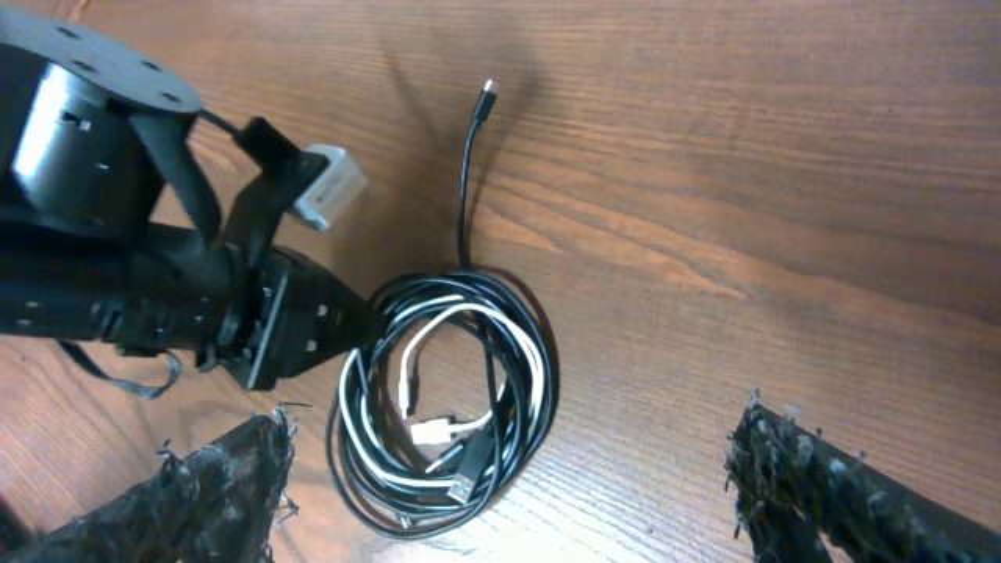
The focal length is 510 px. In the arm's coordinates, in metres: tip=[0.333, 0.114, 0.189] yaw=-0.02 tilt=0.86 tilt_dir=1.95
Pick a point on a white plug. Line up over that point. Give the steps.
White plug: at (321, 204)
Where the gripper would land: (651, 464)
Gap right in the picture ≈ -0.146 m
Gap up in the picture ≈ 0.130 m
Picture right, in the arm's axes = (cos(yaw), sin(yaw)) = (cos(-0.02), sin(-0.02)) = (1.000, -0.020)
Picture up, in the arm's axes = (-sin(yaw), cos(yaw)) = (0.020, 1.000)
Move = gap right × picture right + gap up × picture up = -0.146 × (1.000, -0.020) + 0.130 × (0.020, 1.000) = (-0.143, 0.133) m
New position = tip + move = (0.333, 0.114) + (-0.143, 0.133) = (0.190, 0.247) m
Length of the move = √((-0.143)² + 0.133²) = 0.195 m
Lined up to begin with (within 0.02 m)? 0.195 ≥ 0.02, so no
